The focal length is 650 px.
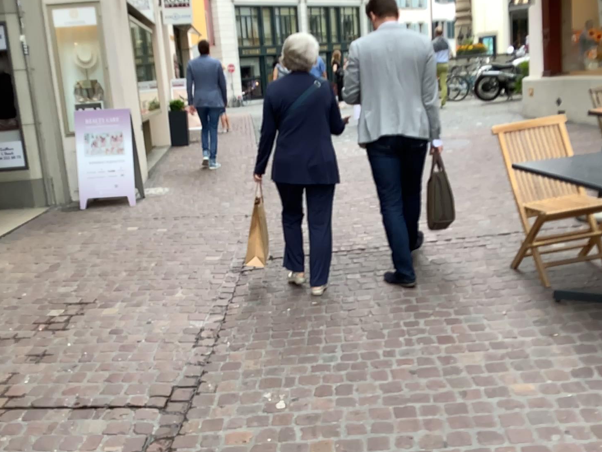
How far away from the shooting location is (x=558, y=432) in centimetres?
248

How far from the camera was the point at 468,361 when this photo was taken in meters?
3.08

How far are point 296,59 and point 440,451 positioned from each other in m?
2.26

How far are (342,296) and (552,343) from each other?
50.5 inches

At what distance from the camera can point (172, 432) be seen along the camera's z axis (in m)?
2.76

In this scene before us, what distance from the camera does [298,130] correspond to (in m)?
3.84

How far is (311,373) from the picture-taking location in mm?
3129

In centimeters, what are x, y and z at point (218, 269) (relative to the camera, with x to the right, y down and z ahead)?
(-61, 32, 484)

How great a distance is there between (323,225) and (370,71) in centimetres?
97

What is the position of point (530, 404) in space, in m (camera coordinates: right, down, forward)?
(0.91, 0.71, 2.67)

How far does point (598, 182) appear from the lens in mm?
2864

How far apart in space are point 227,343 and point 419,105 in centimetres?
176

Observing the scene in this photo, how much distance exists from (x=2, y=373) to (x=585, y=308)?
3049 mm

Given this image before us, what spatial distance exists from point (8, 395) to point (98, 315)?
100 cm

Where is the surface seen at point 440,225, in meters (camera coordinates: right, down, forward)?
(0.89, 0.00, 4.22)

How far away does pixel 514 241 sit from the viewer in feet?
15.3

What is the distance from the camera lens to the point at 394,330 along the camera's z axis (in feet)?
11.5

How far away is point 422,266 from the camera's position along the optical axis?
174 inches
